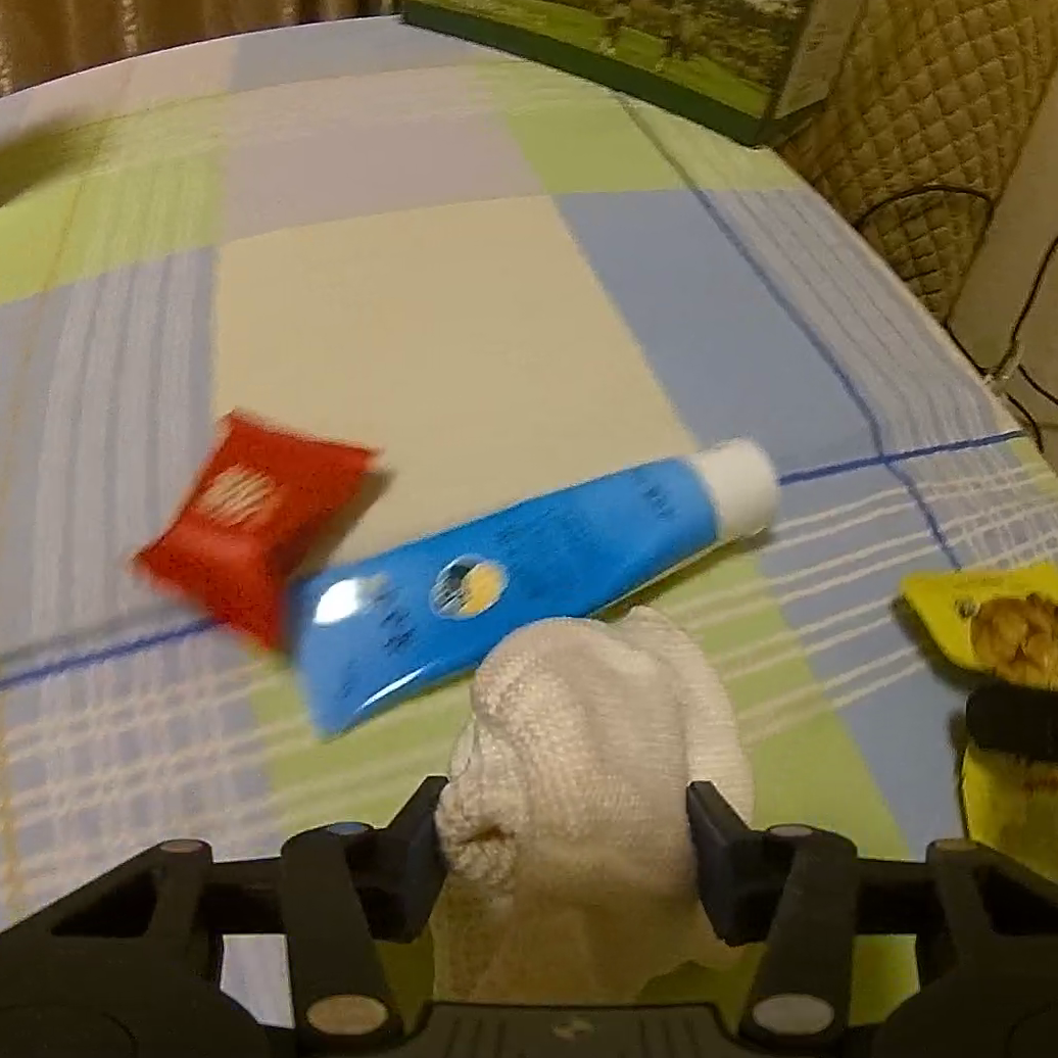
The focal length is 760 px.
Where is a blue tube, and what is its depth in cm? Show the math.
Position in the image: (388, 625)
Edge pixels: (297, 667), (761, 451)
Apparent span = √((761 - 297)² + (667 - 451)²) = 512 px
Actual span ≈ 14.0 cm
Depth = focal length · actual span / apparent span = 760 · 14.0 / 512 = 20.8 cm
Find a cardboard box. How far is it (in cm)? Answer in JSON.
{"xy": [740, 49], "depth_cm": 31.7}
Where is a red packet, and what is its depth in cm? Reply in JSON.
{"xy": [270, 487], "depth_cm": 18.2}
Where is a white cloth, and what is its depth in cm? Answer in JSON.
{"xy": [570, 898], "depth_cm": 11.6}
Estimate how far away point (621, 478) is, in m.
0.207
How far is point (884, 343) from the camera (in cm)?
29.3
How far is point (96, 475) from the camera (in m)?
0.200
